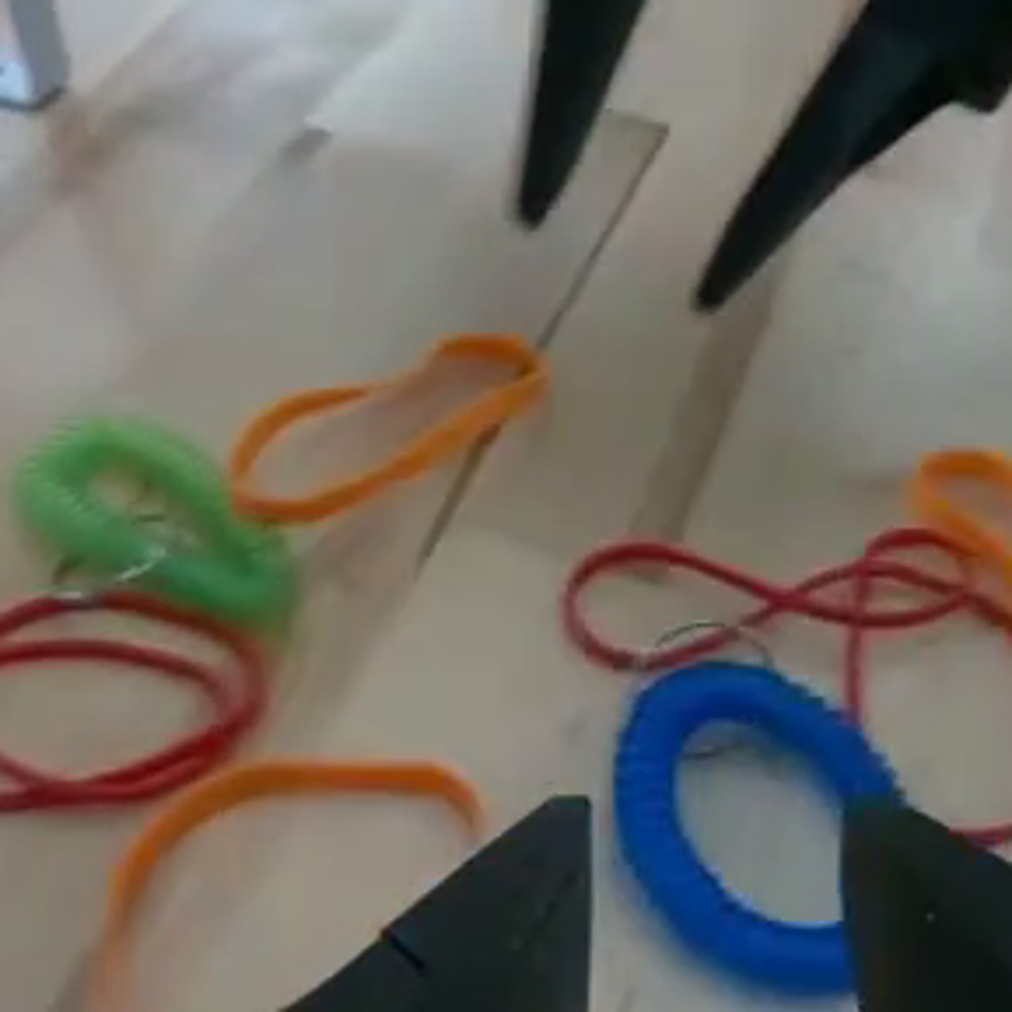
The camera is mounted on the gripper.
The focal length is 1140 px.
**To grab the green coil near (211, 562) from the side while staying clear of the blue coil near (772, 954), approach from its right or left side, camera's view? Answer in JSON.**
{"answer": "left"}

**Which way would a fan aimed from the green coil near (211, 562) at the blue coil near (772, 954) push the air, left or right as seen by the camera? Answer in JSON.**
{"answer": "right"}

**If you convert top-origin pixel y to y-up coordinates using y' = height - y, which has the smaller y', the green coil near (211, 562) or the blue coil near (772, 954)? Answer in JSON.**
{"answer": "the blue coil"}

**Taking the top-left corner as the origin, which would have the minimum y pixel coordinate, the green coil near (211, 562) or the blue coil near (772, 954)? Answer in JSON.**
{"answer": "the green coil"}

